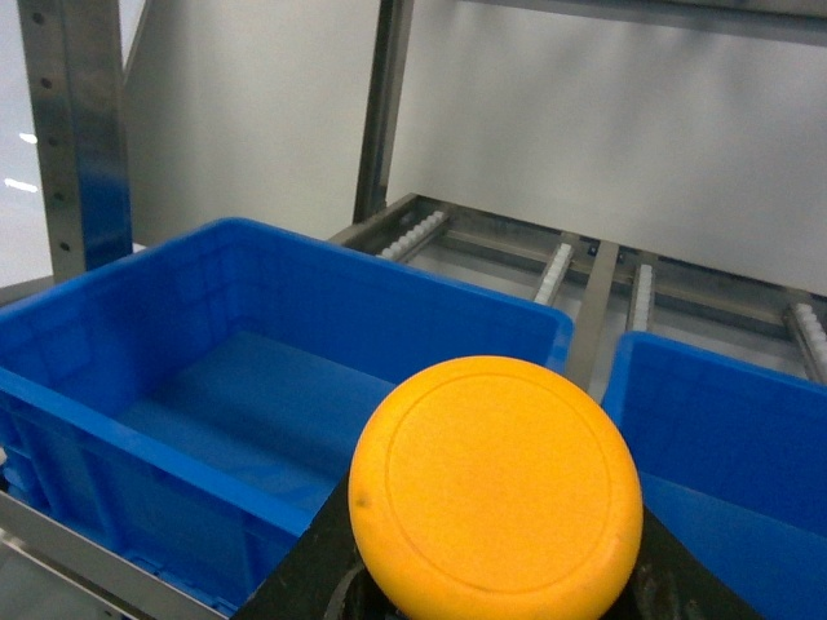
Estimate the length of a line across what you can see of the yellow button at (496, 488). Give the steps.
True size ≈ 3.7 cm
Edge pixels: (349, 488), (638, 488)
Size in the image = 638 − 349 = 289 px
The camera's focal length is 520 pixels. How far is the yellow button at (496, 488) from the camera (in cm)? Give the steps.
Distance = focal length × true size ÷ size in the image = 520 × 3.7 ÷ 289 = 6.7 cm
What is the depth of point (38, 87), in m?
0.45
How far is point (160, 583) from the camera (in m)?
0.38
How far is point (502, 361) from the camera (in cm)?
7.3
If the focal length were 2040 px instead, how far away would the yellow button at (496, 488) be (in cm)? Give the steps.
Distance = focal length × true size ÷ size in the image = 2040 × 3.7 ÷ 289 = 26.1 cm
